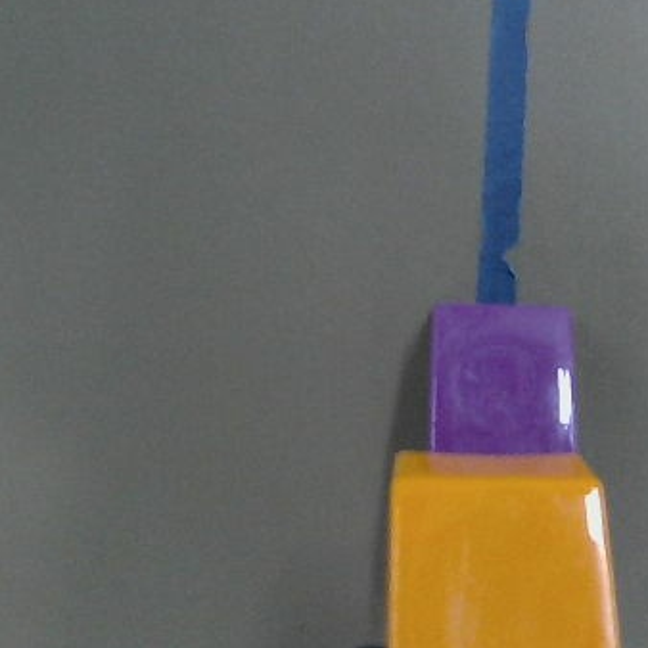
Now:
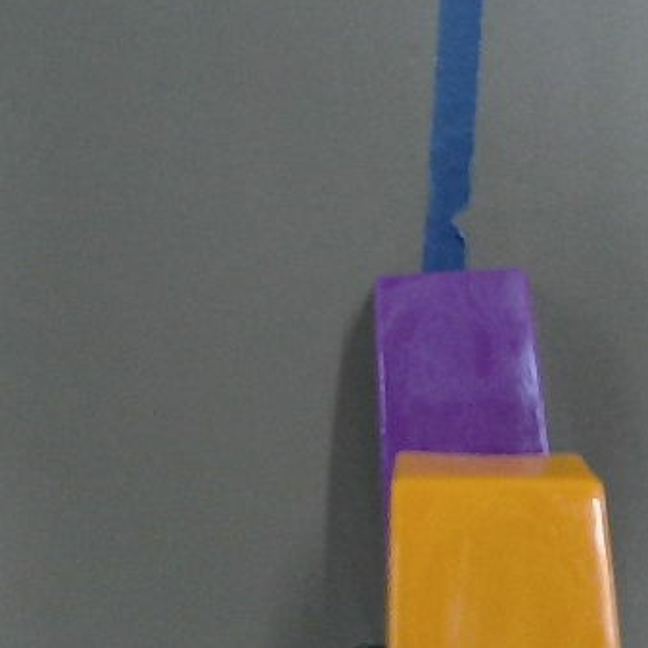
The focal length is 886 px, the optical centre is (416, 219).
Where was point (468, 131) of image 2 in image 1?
[516, 176]
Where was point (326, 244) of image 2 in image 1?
[389, 280]
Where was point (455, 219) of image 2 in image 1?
[505, 255]
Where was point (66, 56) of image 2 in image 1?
[154, 114]
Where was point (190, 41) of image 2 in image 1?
[265, 98]
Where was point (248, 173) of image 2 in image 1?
[318, 216]
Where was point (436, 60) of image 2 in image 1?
[486, 112]
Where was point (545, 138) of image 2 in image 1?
[586, 182]
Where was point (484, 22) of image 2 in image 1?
[528, 77]
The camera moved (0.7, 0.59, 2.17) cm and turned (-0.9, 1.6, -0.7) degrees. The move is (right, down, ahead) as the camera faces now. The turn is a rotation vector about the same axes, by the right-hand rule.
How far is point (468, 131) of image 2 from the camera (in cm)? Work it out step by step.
Same point in image 1: (516, 176)
Lens distortion: small
Without the rotation = (516, 176) rotated by (0.9, -1.6, 0.7) degrees = (492, 163)
Shift in y = 163 − 131 = 32 px
Pixels from centre = 163 − 219 = -56 px
Depth = (focal length × move down − pixels from centre × move ahead) ÷ shift = (886 × 0.59 − (-56) × 2.17) ÷ 32 = (522.74 − (-121.52)) ÷ 32 = 644.26 ÷ 32 = 20.1 cm
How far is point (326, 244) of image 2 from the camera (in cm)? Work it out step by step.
Same point in image 1: (389, 280)
Lens distortion: small
Without the rotation = (389, 280) rotated by (0.9, -1.6, 0.7) degrees = (364, 266)
Shift in x = 364 − 326 = 38 px
Pixels from centre = 364 − 416 = -52 px
Depth = (focal length × move right − pixels from centre × move ahead) ÷ shift = (886 × 0.7 − (-52) × 2.17) ÷ 38 = (620.2 − (-112.84)) ÷ 38 = 733.04 ÷ 38 = 19.3 cm
